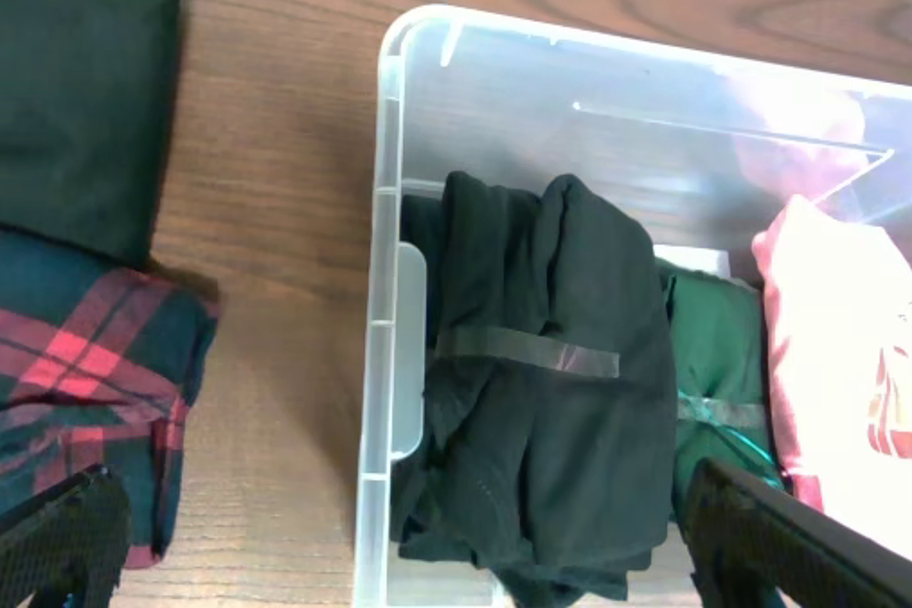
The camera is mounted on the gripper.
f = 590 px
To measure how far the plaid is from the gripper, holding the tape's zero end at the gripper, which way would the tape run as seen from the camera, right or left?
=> left
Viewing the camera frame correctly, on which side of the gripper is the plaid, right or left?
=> left
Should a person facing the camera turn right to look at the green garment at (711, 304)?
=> no
